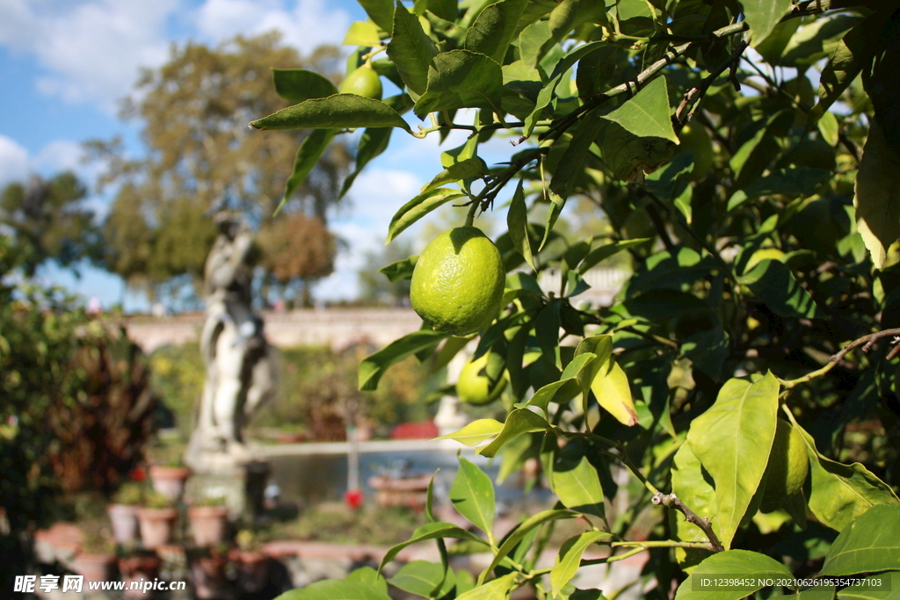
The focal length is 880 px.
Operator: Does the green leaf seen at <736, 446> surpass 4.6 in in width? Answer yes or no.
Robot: No
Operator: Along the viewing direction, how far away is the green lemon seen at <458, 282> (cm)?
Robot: About 57 cm
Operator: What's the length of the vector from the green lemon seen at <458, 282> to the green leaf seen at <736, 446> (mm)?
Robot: About 206 mm
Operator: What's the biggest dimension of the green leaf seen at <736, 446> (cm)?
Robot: About 12 cm
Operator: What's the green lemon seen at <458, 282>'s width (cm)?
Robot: About 7 cm
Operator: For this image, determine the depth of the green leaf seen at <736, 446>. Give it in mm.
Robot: About 563 mm
